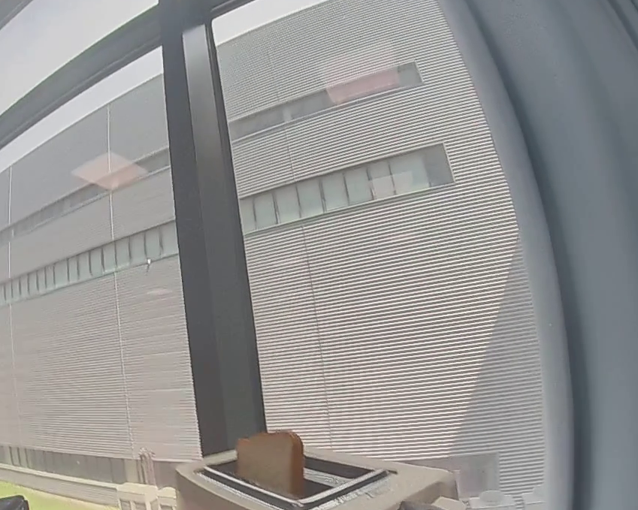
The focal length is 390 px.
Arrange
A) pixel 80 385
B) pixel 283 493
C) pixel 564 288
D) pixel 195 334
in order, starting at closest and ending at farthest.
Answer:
1. pixel 283 493
2. pixel 564 288
3. pixel 195 334
4. pixel 80 385

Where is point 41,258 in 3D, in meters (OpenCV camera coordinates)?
(-0.840, -0.011, 1.002)

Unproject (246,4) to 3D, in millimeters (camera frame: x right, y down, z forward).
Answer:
(-159, -667, 946)

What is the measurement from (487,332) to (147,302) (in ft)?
2.35

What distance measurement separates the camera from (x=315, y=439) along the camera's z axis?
69.4 centimetres

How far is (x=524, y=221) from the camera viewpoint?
1.647 feet

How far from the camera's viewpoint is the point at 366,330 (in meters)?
0.70

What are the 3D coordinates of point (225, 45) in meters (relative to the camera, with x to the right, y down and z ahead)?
(-0.212, -0.538, 0.924)

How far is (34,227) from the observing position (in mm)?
1038

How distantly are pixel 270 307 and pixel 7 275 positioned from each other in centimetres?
100.2

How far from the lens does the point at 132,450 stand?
0.80 metres

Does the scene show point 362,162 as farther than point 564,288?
Yes

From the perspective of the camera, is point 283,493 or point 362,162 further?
point 362,162

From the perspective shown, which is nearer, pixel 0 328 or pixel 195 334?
pixel 195 334

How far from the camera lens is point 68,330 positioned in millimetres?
923

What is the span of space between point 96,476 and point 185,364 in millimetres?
461

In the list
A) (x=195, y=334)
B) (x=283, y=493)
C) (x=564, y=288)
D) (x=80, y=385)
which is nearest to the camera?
(x=283, y=493)

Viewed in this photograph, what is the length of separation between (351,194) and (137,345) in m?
0.60

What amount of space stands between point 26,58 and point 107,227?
3.750 ft

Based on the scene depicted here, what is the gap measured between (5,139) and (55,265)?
72.1 centimetres

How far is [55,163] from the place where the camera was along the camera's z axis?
1.06 metres

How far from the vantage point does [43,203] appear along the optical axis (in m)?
1.04

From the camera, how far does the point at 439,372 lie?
657 mm
